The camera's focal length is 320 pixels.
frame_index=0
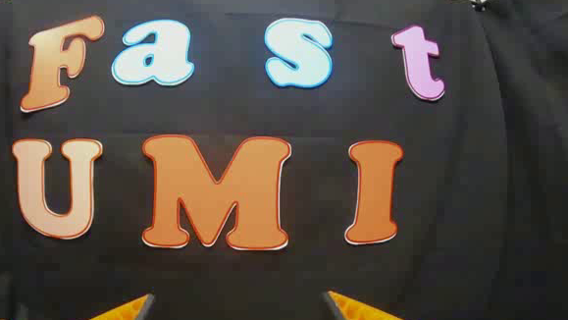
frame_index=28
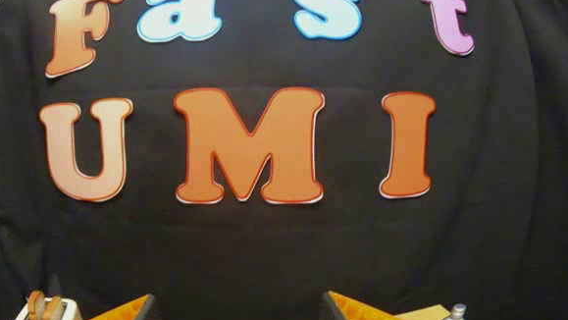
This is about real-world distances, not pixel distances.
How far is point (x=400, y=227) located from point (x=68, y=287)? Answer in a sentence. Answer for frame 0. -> The distance from point (x=400, y=227) to point (x=68, y=287) is 98.7 cm.
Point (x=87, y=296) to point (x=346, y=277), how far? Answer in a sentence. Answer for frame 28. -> The distance of point (x=87, y=296) from point (x=346, y=277) is about 84.0 cm.
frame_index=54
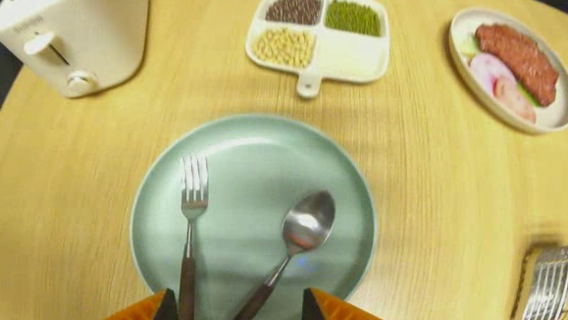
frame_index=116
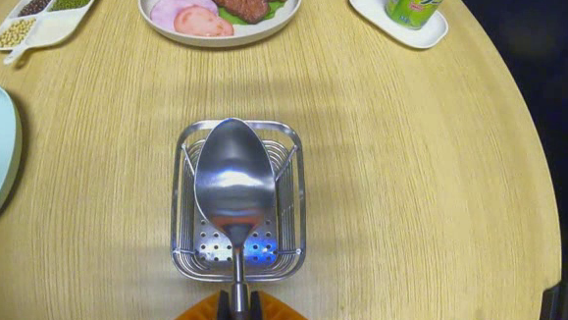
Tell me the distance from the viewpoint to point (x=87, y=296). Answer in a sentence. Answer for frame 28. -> From where the picture was taken, point (x=87, y=296) is about 83.7 cm away.
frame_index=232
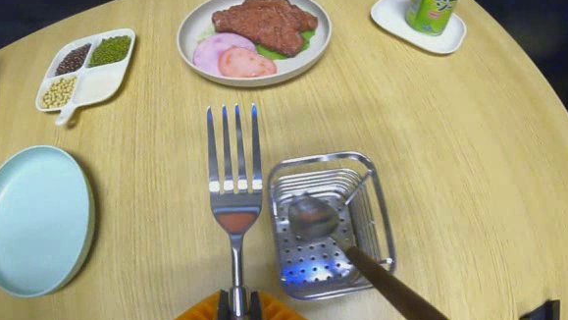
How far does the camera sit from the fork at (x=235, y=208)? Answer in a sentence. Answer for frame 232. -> The fork at (x=235, y=208) is at a depth of 15.3 cm.
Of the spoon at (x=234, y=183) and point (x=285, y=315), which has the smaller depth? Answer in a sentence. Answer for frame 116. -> Depth-wise, of the spoon at (x=234, y=183) and point (x=285, y=315), the nearer is point (x=285, y=315).
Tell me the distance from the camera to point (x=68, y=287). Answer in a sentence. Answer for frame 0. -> Measured from the camera, point (x=68, y=287) is 71.3 cm away.
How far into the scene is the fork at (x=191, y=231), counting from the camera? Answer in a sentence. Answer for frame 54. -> The distance from the camera to the fork at (x=191, y=231) is 27.3 cm.
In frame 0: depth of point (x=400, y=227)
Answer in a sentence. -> The depth at point (x=400, y=227) is 85.5 cm.
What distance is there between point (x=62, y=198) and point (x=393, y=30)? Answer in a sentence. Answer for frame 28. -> As the crow flies, point (x=62, y=198) to point (x=393, y=30) is 110.4 cm.
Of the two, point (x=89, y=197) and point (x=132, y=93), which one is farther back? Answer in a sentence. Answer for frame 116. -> As for point (x=89, y=197) and point (x=132, y=93), the farther away is point (x=132, y=93).
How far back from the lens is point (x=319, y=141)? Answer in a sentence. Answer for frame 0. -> The camera's distance to point (x=319, y=141) comes out to 82.8 cm.
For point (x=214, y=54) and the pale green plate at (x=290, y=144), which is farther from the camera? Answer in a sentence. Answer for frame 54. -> Ranking point (x=214, y=54) and the pale green plate at (x=290, y=144) by depth, the farther comes out as point (x=214, y=54).
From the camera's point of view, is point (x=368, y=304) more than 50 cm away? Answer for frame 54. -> no
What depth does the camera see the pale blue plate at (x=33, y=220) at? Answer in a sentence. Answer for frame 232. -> The estimated depth of the pale blue plate at (x=33, y=220) from the camera is 30.8 cm.
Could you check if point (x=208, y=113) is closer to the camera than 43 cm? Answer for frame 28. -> no
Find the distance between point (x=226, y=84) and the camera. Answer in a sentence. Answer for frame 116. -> The distance from the camera to point (x=226, y=84) is 32.8 cm.
